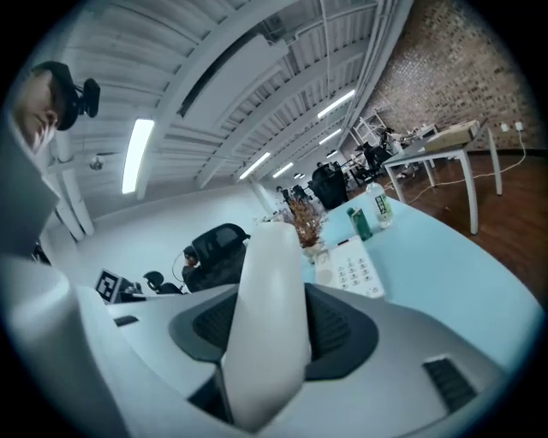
Q1. Estimate how far from the lens the handset at pixel <349, 269> is. Answer in a sentence.
A1. From the lens, the handset at pixel <349, 269> is about 0.31 metres away.

Q2. Estimate how far from the lens the spot at pixel <237, 196> is. Answer in a sentence.
A2. From the lens, the spot at pixel <237, 196> is about 4.39 metres away.

Q3. Estimate how far from the lens the spot at pixel <189, 121> is. Answer in a sentence.
A3. From the lens, the spot at pixel <189, 121> is about 1.33 metres away.

